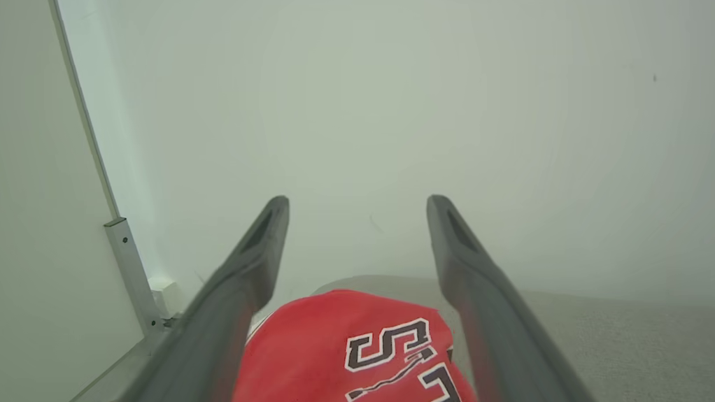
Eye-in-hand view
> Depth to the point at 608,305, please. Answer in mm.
The point at 608,305 has a depth from the camera of 394 mm.
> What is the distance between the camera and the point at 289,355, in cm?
From the viewpoint of this photo, the point at 289,355 is 23.2 cm away.
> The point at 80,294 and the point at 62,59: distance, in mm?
The real-world distance between the point at 80,294 and the point at 62,59 is approximately 465 mm.
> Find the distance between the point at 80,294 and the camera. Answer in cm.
Looking through the camera, the point at 80,294 is about 64.9 cm away.
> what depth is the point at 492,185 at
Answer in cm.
The estimated depth of the point at 492,185 from the camera is 53.8 cm.
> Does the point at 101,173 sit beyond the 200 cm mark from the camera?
No.
